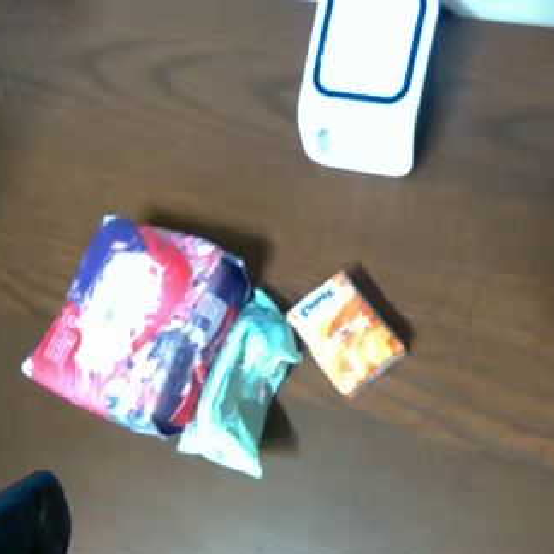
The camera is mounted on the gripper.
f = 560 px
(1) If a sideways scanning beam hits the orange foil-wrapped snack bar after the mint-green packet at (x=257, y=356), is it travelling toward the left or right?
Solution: right
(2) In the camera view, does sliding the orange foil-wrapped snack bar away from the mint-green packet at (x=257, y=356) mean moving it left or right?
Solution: right
